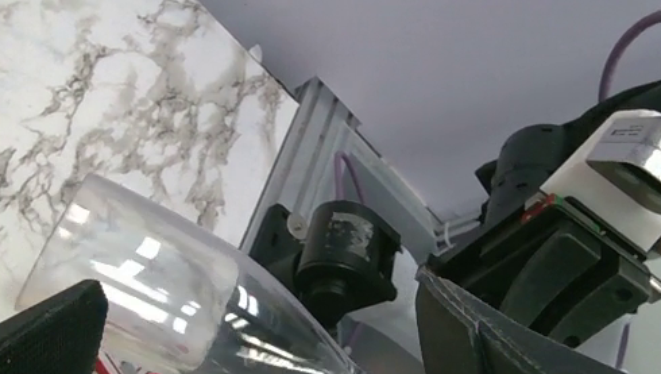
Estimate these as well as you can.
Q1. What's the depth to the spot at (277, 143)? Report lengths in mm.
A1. It's roughly 656 millimetres from the lens.

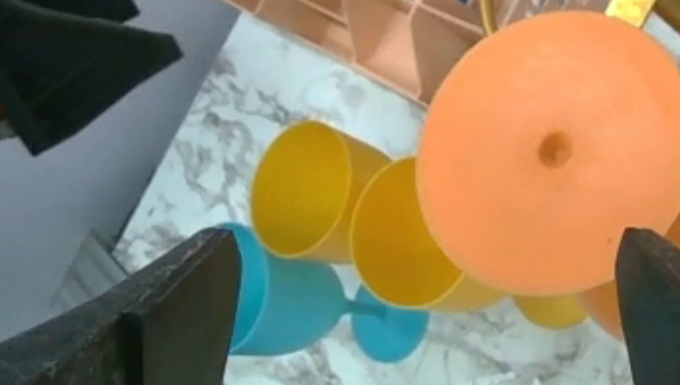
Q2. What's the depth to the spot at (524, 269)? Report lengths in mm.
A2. It's roughly 203 millimetres from the lens.

